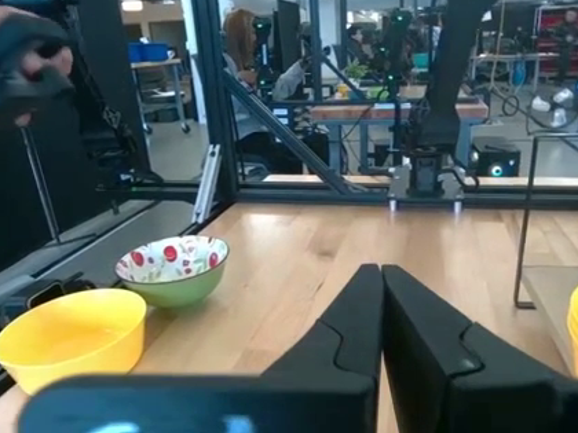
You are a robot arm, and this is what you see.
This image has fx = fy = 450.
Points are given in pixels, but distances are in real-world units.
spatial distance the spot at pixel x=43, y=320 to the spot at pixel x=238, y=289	21.8 cm.
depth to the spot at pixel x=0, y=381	45.7 cm.
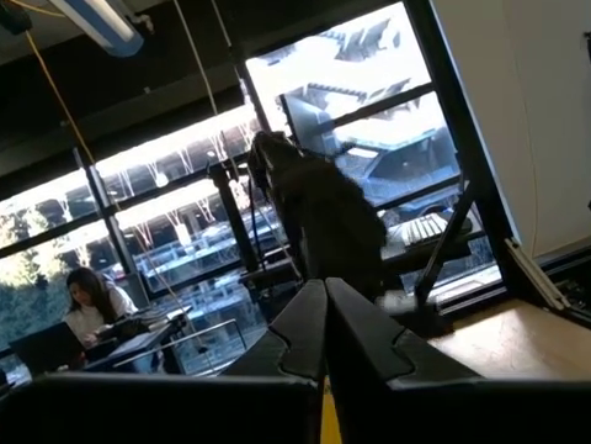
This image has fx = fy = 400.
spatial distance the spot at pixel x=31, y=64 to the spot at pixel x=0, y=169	88.0 cm.
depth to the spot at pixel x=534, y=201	301.0 cm.
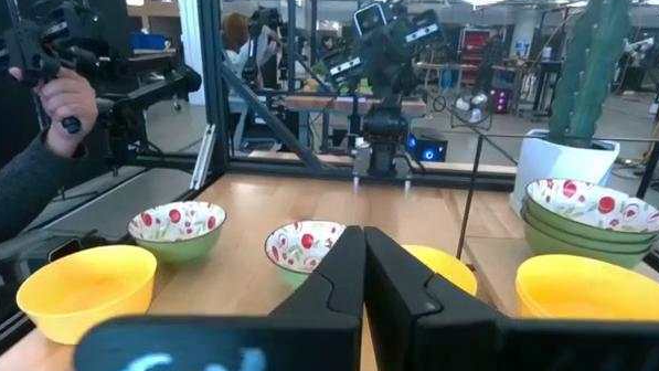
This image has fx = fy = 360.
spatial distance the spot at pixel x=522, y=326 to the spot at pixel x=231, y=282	47.9 cm.
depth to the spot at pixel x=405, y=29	54.1 cm.
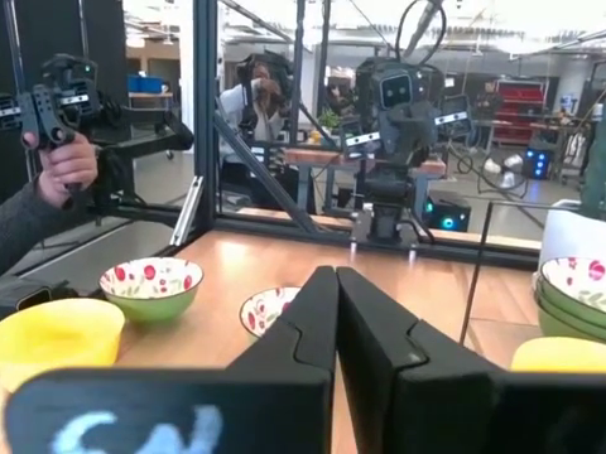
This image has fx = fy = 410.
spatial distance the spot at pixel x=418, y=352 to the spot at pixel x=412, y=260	78.2 cm.
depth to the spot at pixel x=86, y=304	47.8 cm.
